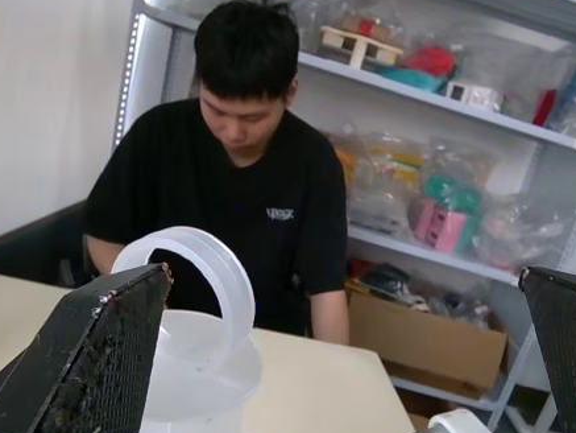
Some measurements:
The picture puts the spot at 117,386 at a depth of 7.5 cm.
Looking through the camera, the black T-shirt located at 224,188 is about 99.7 cm away.
The black T-shirt located at 224,188 and the spot at 320,40 sit about 78.7 cm from each other.
Measured from the camera, the spot at 571,99 is 167.2 cm away.
distance from the spot at 571,99 to the spot at 211,199 is roughly 130.5 cm
Along the camera's viewing axis, the spot at 436,65 is 165.0 cm out.
